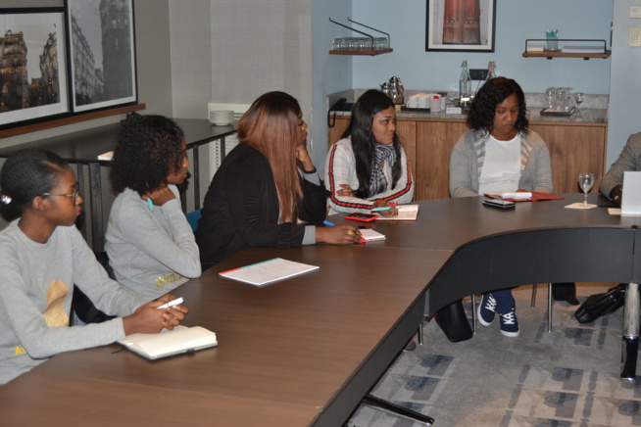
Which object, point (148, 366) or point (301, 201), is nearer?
point (148, 366)

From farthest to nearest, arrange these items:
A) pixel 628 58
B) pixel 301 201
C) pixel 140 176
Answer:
pixel 628 58 → pixel 301 201 → pixel 140 176

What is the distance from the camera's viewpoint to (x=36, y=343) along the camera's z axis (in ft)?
6.52

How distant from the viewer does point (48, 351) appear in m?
1.98

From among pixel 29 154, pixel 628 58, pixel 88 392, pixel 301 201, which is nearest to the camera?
pixel 88 392

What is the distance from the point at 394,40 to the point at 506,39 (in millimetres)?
868

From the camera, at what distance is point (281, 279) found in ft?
8.44

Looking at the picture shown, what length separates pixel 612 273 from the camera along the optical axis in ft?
11.1

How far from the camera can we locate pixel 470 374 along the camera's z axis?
11.5 feet

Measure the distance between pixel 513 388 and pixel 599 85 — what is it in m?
3.24

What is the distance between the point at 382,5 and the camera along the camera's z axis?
20.2 feet

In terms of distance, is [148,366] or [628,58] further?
[628,58]

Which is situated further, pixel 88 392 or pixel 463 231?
pixel 463 231

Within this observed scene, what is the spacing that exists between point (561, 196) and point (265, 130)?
162cm

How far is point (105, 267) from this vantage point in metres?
2.81

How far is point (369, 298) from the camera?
2.39 meters

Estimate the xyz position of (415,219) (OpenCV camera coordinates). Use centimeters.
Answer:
(41, 3, 339)

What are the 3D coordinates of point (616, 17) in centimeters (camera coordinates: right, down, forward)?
(196, -130, 516)

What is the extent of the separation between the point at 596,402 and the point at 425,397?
0.70 meters

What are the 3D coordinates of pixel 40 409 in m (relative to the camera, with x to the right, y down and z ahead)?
(-0.60, 0.42, 1.67)

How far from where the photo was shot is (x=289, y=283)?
2537 millimetres

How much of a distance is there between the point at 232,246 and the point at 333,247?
419 millimetres

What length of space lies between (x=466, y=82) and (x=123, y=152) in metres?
3.80
